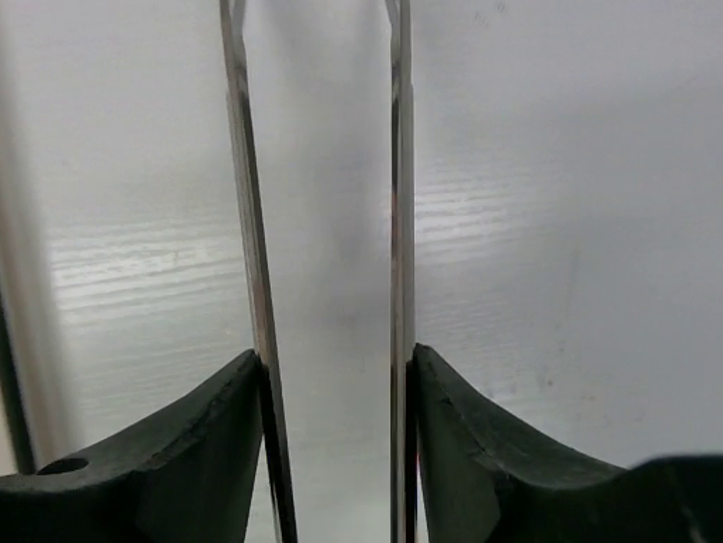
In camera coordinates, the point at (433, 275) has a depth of 8.0 in.
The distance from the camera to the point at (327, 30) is 7.7 in.
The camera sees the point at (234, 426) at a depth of 4.4 in.
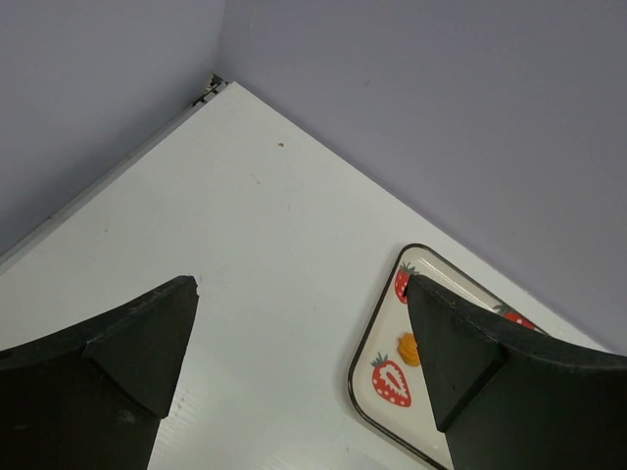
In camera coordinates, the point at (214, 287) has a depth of 16.8 in.
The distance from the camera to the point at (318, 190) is 21.6 in.
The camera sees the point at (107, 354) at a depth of 3.4 in.
